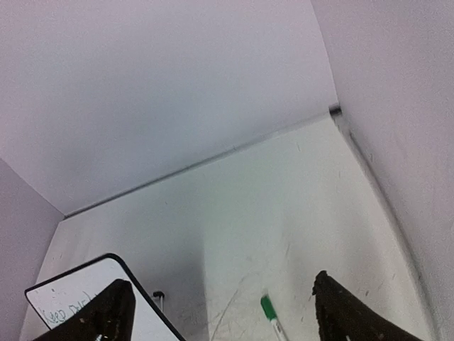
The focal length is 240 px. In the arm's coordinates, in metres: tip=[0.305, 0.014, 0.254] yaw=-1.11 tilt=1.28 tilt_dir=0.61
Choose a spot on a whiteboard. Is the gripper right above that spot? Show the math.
Whiteboard: pixel (78, 295)
Going straight down, the gripper lands at: (312, 334)
Gap right in the picture ~ -0.286 m
Gap up in the picture ~ 0.043 m
Picture right, in the arm's axes = (cos(yaw), sin(yaw)) = (cos(-1.11), sin(-1.11)) = (0.445, -0.896)
Picture up, in the arm's axes = (-sin(yaw), cos(yaw)) = (0.896, 0.445)
Move = gap right * picture right + gap up * picture up = -0.286 * (0.445, -0.896) + 0.043 * (0.896, 0.445) = (-0.089, 0.275) m
Goal = tip + move = (0.305, 0.014) + (-0.089, 0.275) = (0.216, 0.289) m
Distance to move = sqrt((-0.089)**2 + 0.275**2) = 0.289 m
Lined up (within 0.02 m)? 0.289 >= 0.02, so no
